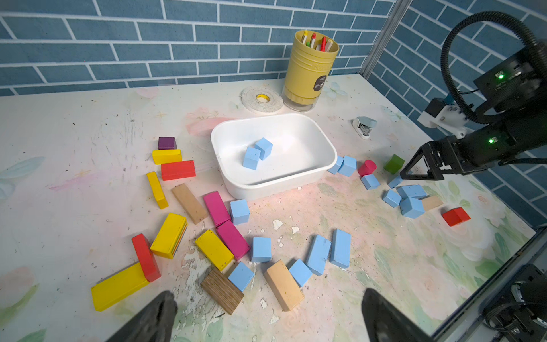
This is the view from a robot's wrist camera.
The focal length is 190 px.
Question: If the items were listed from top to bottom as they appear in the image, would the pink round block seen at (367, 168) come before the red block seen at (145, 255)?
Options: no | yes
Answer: yes

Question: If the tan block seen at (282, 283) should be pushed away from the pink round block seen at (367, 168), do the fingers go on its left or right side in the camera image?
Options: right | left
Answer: right

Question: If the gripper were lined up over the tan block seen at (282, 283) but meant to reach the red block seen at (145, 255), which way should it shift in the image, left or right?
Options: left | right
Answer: left

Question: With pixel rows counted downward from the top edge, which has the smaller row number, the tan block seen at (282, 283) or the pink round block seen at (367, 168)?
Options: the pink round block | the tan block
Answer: the pink round block

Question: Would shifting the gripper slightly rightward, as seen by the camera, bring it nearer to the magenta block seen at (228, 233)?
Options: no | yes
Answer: no

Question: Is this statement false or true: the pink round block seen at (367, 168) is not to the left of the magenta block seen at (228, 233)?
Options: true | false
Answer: true

